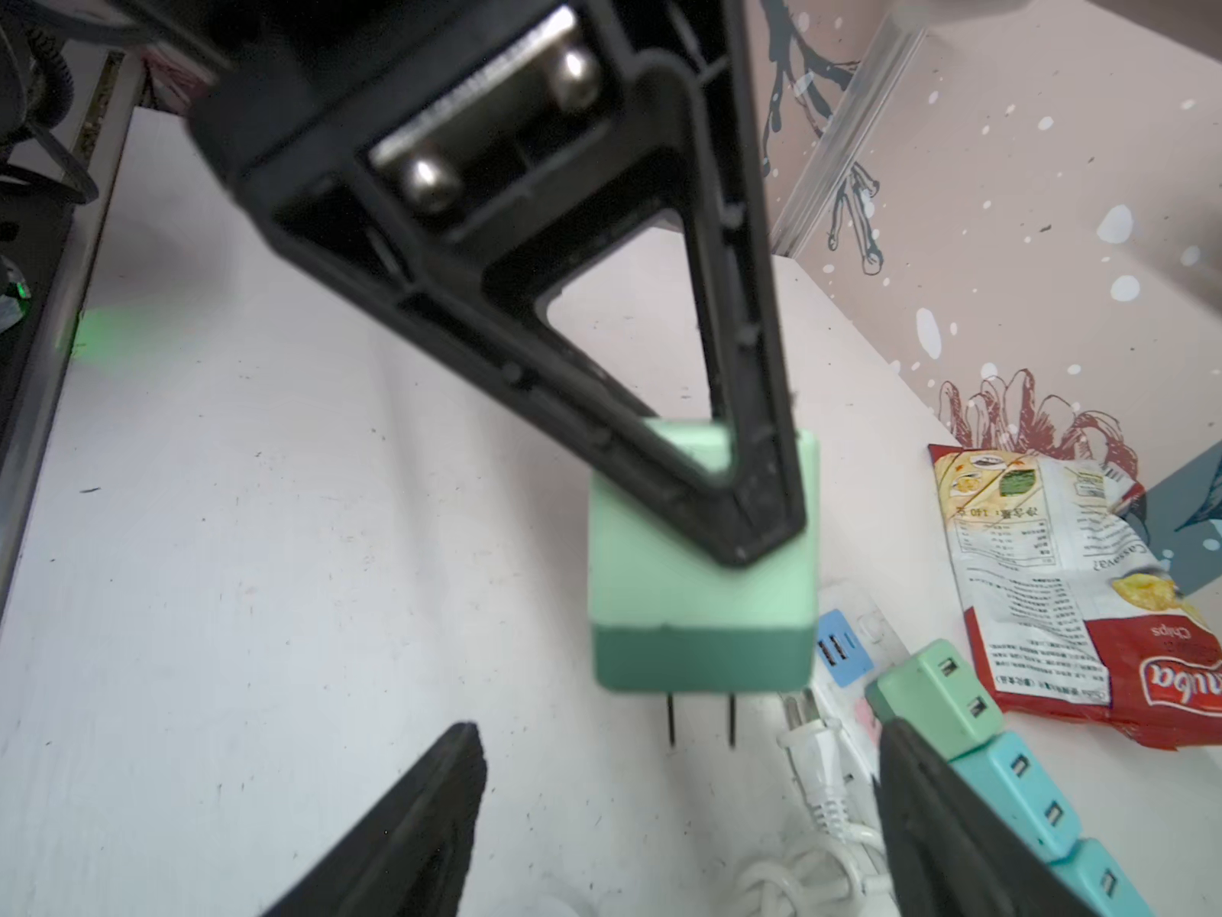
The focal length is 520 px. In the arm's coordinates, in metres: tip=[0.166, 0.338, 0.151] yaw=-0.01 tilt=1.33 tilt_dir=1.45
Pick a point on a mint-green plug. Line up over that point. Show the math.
Mint-green plug: pixel (689, 604)
Going straight down, the gripper lands at: (676, 744)
Error right in the image: about -0.008 m, ignoring height (the point only appears right of the landing spot because of the viewpoint)
Error up in the image: about 0.011 m
Image right, in the arm's axes = (cos(yaw), sin(yaw)) = (cos(-0.01), sin(-0.01)) = (1.000, -0.010)
Image up, in the arm's axes = (-sin(yaw), cos(yaw)) = (0.010, 1.000)
Move = error right * image right + error up * image up = -0.008 * (1.000, -0.010) + 0.011 * (0.010, 1.000) = (-0.008, 0.011) m
Target = tip + move = (0.166, 0.338) + (-0.008, 0.011) = (0.158, 0.349) m
Length of the move = sqrt((-0.008)^2 + 0.011^2) = 0.014 m
Lined up before the move (within 0.02 m)? 0.014 < 0.02, so yes
